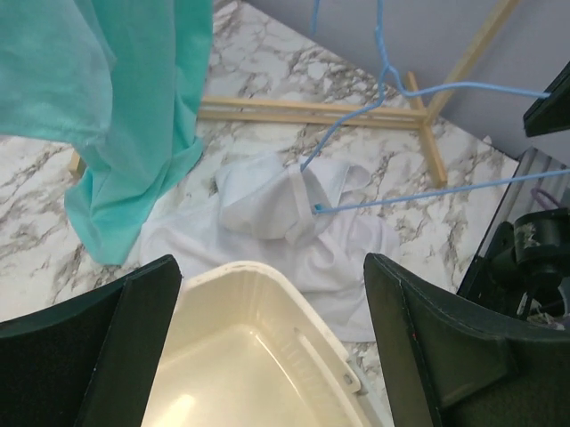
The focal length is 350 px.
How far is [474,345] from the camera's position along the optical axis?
64 mm

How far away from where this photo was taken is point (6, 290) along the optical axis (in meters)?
0.444

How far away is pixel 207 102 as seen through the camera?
0.581m

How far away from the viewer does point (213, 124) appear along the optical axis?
61.4 cm

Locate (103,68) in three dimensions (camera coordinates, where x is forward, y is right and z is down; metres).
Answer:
(0.284, -0.152, -0.123)

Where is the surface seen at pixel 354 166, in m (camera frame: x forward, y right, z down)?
(0.611, 0.116, -0.090)

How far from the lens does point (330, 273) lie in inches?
18.22

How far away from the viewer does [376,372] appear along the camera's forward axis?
1.497 feet

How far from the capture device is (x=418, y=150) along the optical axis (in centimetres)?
65.0

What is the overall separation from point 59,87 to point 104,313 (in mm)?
217

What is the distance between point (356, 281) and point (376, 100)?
0.402 meters

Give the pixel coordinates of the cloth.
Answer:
(263, 205)

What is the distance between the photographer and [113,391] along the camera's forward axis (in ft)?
0.301

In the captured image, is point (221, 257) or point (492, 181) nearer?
point (221, 257)

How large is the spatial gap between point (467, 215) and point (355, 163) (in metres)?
0.210

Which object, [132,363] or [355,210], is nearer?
[132,363]

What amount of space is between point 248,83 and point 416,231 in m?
0.418

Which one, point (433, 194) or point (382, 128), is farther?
point (382, 128)
